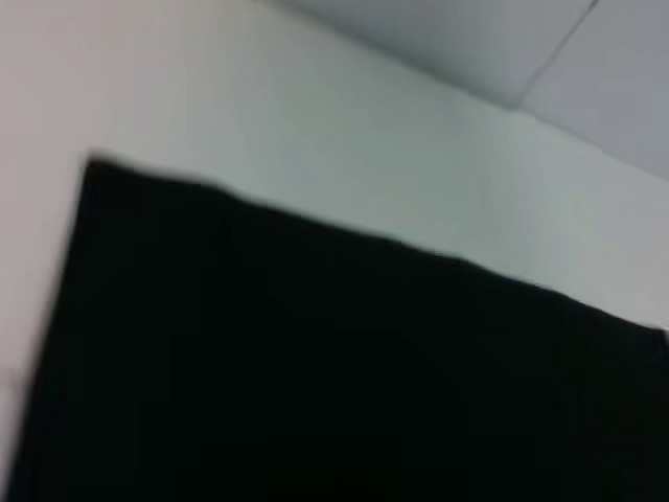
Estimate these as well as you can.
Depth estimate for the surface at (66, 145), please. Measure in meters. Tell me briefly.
The depth of the surface at (66, 145) is 0.394m.
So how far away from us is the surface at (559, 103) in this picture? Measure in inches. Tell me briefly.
The camera is separated from the surface at (559, 103) by 33.0in.
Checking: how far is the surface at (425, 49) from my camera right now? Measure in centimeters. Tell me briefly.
In this image, the depth of the surface at (425, 49) is roughly 77.4cm.
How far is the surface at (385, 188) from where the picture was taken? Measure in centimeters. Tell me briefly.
The camera is separated from the surface at (385, 188) by 53.8cm.
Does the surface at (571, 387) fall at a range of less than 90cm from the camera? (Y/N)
Y
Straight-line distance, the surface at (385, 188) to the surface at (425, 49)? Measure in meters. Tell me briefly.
Between the surface at (385, 188) and the surface at (425, 49), the distance is 0.312m.
